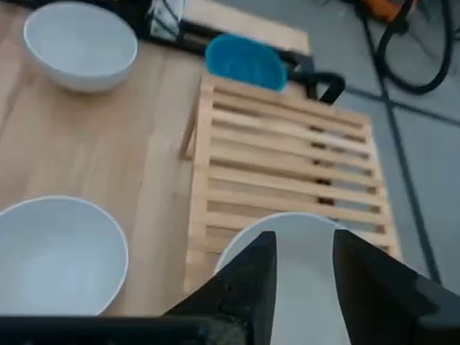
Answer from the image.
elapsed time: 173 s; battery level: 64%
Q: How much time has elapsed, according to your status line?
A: The elapsed time is 173 s.
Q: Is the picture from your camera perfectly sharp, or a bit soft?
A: The picture is a bit soft and blurry, especially towards the background.
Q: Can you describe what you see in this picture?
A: I see white dishes and a slatted wooden rack on a light wooden surface, with a blue bowl-like item behind the rack, my dark gripper fingers at the bottom, and a grey floor with a dark cable off to the right.
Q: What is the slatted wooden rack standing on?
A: The slatted rack is standing on a light wooden surface.
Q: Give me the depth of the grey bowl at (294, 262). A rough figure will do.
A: Roughly 34 centimetres
